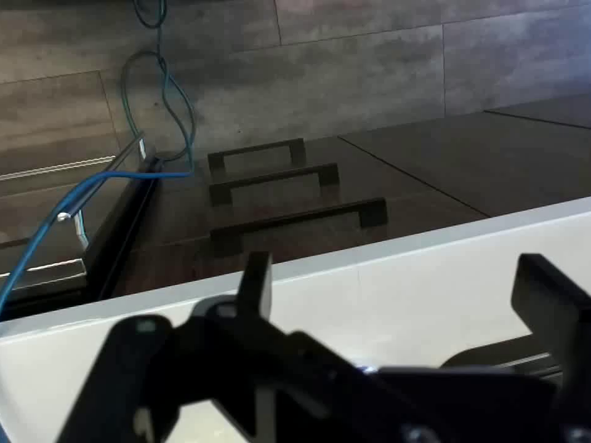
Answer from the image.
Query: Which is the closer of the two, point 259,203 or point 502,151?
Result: point 259,203
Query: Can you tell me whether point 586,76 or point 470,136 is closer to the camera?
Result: point 470,136
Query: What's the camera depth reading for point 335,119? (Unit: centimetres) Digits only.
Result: 129.0
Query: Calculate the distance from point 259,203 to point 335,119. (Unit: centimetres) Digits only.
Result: 63.5
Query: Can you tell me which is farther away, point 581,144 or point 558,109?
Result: point 558,109
